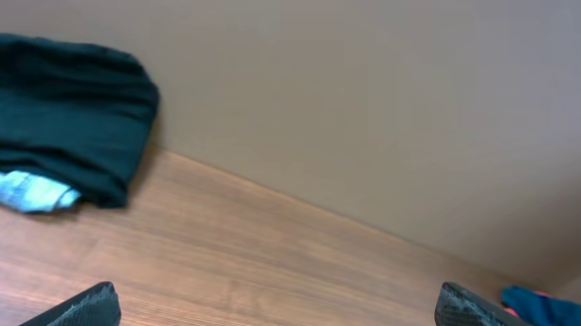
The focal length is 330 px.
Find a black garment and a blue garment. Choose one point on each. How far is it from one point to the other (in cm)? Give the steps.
Black garment: at (58, 97), depth: about 46.0 cm
Blue garment: at (26, 191), depth: about 35.0 cm
Gap in the image plane: about 13.7 cm
Depth gap = 46.0 - 35.0 = 11.0 cm
Straight-line distance = sqrt(gap in the image plane^2 + depth gap^2) = sqrt(13.7^2 + 11.0^2) = 17.6 cm
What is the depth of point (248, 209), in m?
0.57
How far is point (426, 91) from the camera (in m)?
0.58
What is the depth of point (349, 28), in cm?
52.4
